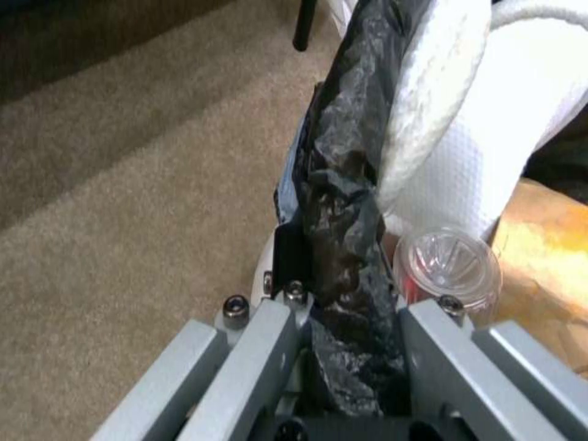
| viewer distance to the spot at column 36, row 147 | 36 centimeters |
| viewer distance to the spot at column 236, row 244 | 38 centimeters |
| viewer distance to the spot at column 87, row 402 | 30 centimeters |
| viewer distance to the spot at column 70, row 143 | 37 centimeters |
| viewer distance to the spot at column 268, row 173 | 43 centimeters |
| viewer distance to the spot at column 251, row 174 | 42 centimeters |
